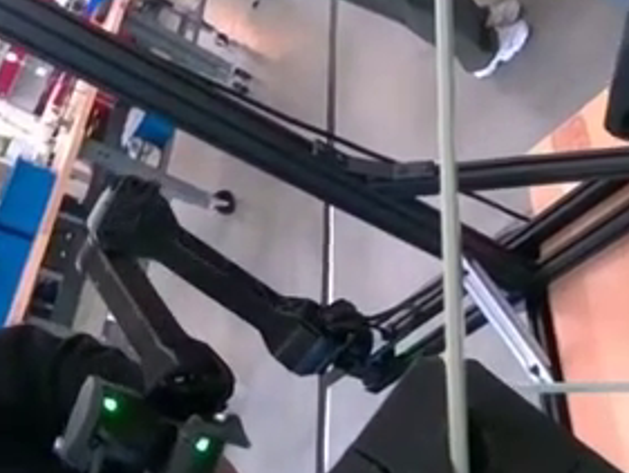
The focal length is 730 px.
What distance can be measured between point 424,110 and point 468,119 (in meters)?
0.336

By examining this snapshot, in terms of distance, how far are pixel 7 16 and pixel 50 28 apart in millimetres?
28

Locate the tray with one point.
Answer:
(457, 366)

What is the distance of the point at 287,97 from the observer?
14.538 ft

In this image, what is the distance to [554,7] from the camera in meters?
2.391

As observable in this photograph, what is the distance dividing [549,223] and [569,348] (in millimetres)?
138

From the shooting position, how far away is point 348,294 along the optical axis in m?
2.856

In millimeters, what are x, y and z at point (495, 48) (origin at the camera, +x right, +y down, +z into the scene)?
(642, -659, 2524)

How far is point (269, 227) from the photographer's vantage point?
383.9 cm

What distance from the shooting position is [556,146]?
81.8 centimetres

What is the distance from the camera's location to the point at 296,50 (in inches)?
181.15

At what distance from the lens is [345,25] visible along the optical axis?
4.034m

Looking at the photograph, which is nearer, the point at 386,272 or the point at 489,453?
the point at 489,453

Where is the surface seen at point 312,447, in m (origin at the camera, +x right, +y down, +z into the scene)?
(-0.002, 0.776, 2.660)

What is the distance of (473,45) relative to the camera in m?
2.514

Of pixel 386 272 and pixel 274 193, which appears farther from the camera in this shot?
pixel 274 193

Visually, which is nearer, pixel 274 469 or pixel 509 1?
pixel 509 1

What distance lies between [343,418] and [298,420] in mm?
324
